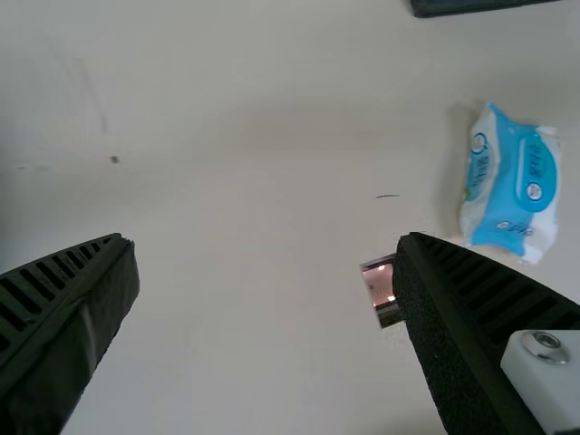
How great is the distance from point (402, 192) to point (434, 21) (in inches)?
8.72

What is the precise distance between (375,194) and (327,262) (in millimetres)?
85

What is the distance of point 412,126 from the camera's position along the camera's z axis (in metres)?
0.376

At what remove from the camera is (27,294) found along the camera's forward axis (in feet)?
0.267

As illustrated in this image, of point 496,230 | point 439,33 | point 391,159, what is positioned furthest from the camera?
point 439,33

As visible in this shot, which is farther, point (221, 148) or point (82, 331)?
point (221, 148)

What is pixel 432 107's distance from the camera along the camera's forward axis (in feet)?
1.266

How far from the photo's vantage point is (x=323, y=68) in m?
0.374

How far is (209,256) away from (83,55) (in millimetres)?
226

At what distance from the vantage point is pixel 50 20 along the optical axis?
334mm

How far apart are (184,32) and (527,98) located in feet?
1.289

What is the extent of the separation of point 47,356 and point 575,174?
505 millimetres

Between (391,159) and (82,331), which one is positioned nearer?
(82,331)

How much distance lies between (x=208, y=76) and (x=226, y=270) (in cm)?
19.1

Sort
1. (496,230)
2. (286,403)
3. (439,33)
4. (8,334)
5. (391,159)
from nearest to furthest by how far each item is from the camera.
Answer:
(8,334) < (286,403) < (496,230) < (391,159) < (439,33)

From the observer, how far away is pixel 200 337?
0.291 metres

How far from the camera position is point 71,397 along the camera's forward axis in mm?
77

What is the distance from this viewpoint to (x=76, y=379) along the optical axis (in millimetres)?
79

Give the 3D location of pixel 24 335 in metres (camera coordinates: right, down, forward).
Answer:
(-0.054, 0.025, 0.071)

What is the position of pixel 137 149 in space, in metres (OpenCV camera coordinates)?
(-0.139, -0.057, 0.320)

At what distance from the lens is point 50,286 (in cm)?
8.5

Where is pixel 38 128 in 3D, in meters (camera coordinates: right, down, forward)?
(-0.222, -0.074, 0.308)

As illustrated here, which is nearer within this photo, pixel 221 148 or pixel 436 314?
pixel 436 314
